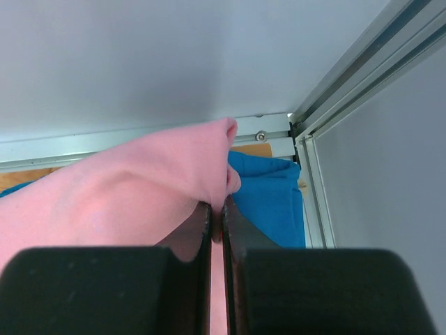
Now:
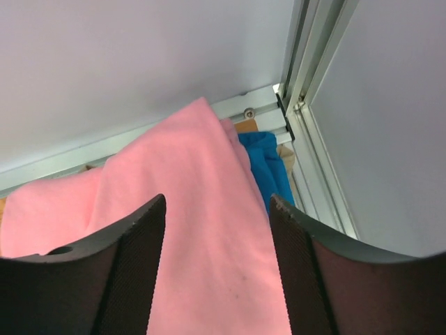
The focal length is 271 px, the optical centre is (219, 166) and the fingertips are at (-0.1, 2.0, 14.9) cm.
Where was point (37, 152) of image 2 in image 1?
[24, 132]
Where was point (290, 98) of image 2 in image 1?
[303, 131]
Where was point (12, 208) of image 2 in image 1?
out of view
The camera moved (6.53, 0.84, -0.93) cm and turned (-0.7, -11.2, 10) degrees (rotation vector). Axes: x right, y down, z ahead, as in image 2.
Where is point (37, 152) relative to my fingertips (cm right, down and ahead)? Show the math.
Match in image 1: (24, 132)
Lens distortion: small
With the camera's turn undone = (24, 132) rotated by (0.7, 11.2, -10) degrees = (92, 159)
Parallax in x = 92 - 37 = 55 px
Pixels from centre = 92 - 219 = -127 px
Depth = (focal length * move right - pixels from centre * move ahead) / parallax = (271 * 6.53 - (-127) * (-0.93)) / 55 = (1769.63 - 118.11) / 55 = 1651.52 / 55 = 30.0 cm
Right of the camera ≈ -20.5 cm
Down from the camera ≈ -1.5 cm
Offset = (right, down, depth) - fingertips = (-20.5, -1.5, 30.0) - (-0.1, 2.0, 14.9) = (-20.4, -3.5, 15.1) cm
If I closed now, would that point be between the fingertips? no
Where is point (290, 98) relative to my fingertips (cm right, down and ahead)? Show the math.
Match in image 1: (303, 131)
Lens distortion: small
With the camera's turn undone = (303, 131) rotated by (0.7, 11.2, -10) degrees = (357, 104)
Parallax in x = 357 - 290 = 67 px
Pixels from centre = 357 - 219 = 138 px
Depth = (focal length * move right - pixels from centre * move ahead) / parallax = (271 * 6.53 - 138 * (-0.93)) / 67 = (1769.63 - (-128.34)) / 67 = 1897.97 / 67 = 28.3 cm
Right of the camera = (x - centre x) * depth / focal length = (290 - 219) * 28.3 / 271 = 7.4 cm
Down from the camera = (y - centre y) * depth / focal length = (98 - 166) * 28.3 / 271 = -7.1 cm
Offset = (right, down, depth) - fingertips = (7.4, -7.1, 28.3) - (-0.1, 2.0, 14.9) = (7.5, -9.1, 13.4) cm
If I closed now, would that point be between the fingertips? no
